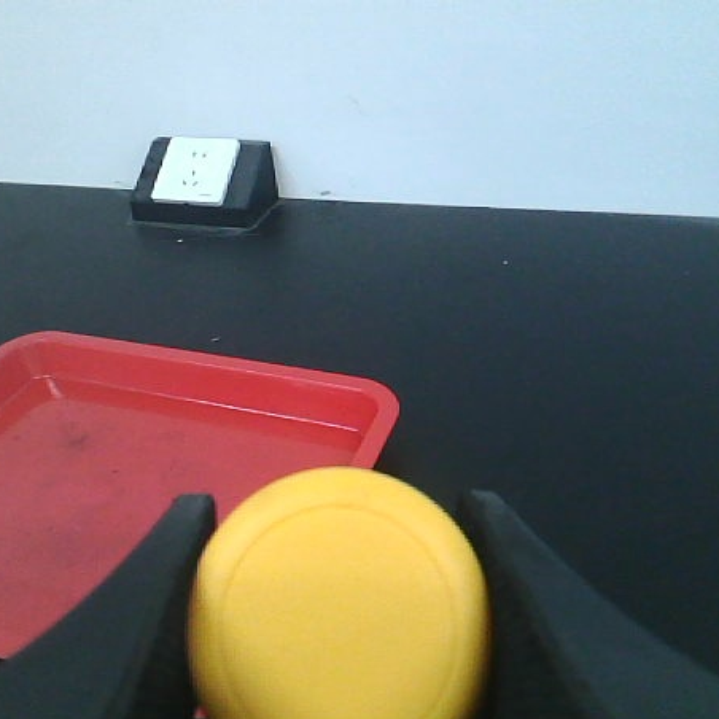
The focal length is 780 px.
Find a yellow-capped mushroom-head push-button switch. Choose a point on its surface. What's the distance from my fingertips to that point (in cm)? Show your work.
Where the fingertips would meet: pixel (334, 552), depth ≈ 12.0 cm
Yellow-capped mushroom-head push-button switch: pixel (338, 632), depth ≈ 8.4 cm
Ahead = object depth - fingertip depth = 8.4 - 12.0 = -3.6 cm
Right of the fingertips ≈ 0.0 cm
Down from the fingertips ≈ 0.0 cm
Straight-line distance = sqrt(ahead^2 + right^2 + down^2) = sqrt((-3.6)^2 + 0.0^2 + 0.0^2) = 3.6 cm
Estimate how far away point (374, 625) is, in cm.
8.0
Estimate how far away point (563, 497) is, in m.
0.48
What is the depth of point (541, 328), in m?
0.65
